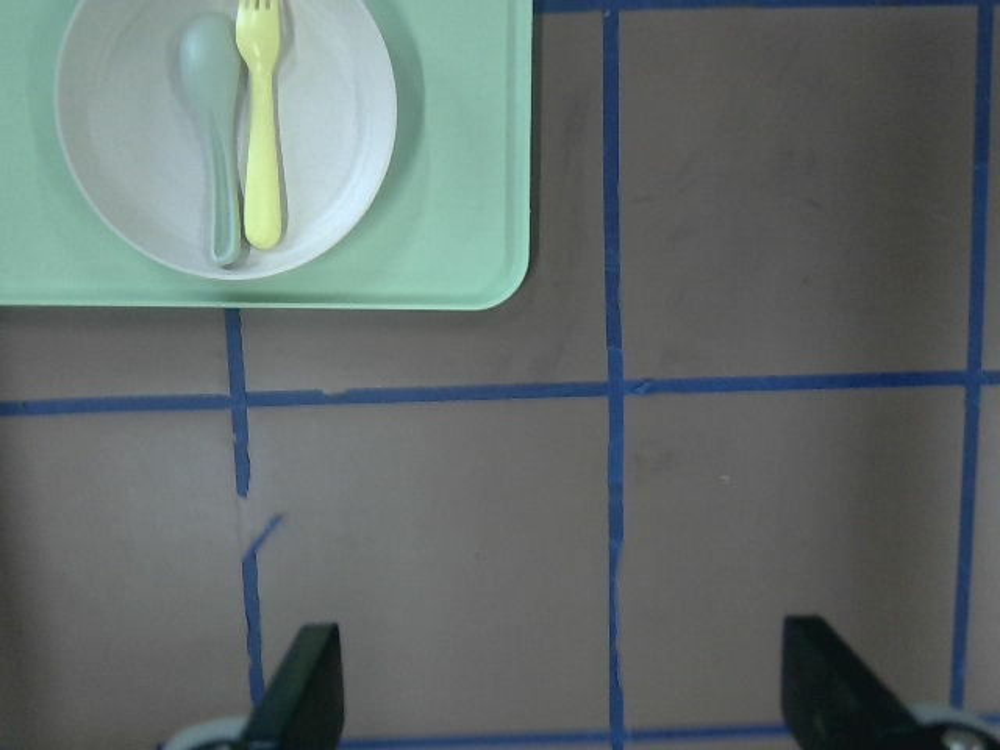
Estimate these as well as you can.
Which direction, left or right, would you tug the fork seen at [266, 191] to get it farther from the middle of the image?
left

If the robot turns its camera a little to the left, does the plate seen at [130, 141] move toward the middle of the view?
yes

